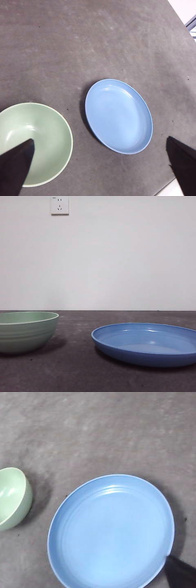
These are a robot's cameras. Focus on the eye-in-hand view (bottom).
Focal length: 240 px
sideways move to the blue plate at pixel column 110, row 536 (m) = right: 0.05
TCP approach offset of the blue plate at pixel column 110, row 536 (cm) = 23
